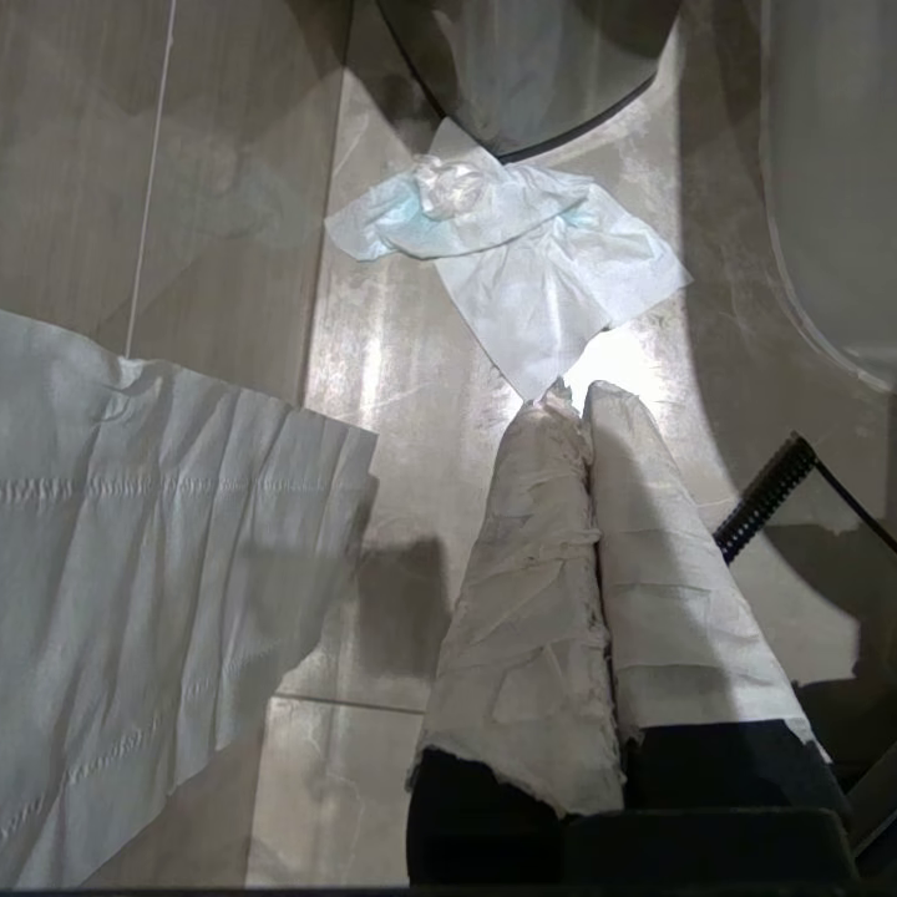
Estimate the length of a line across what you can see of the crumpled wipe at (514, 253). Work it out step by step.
Actual size ≈ 19.8 cm
Endpoints: (408, 168), (608, 328)
Size in pixels = √((608 − 408)² + (328 − 168)²) = 256 px
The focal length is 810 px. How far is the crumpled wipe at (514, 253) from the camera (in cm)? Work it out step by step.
Distance = focal length × actual size / size in pixels = 810 × 19.8 / 256 = 62.6 cm
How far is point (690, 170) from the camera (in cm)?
64.1
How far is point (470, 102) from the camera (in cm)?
55.2
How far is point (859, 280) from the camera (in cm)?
55.8
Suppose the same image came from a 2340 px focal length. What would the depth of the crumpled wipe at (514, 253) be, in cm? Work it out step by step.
Distance = focal length × actual size / size in pixels = 2340 × 19.8 / 256 = 181.0 cm
